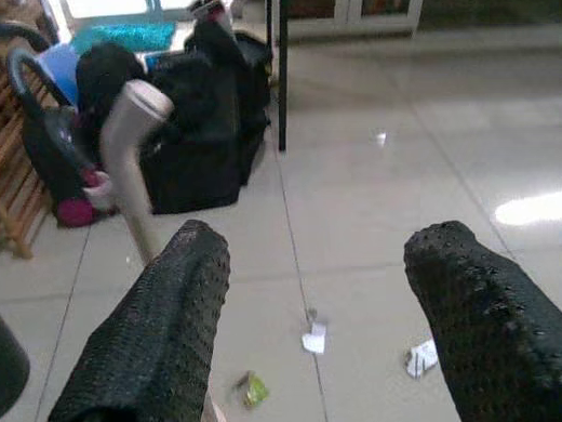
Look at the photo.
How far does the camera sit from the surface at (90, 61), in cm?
113.4

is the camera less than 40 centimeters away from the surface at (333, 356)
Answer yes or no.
No.

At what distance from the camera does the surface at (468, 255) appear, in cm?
8.1

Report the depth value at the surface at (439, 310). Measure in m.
0.086

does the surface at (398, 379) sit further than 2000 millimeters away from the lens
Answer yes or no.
No.

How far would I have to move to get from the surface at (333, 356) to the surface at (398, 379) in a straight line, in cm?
13.3

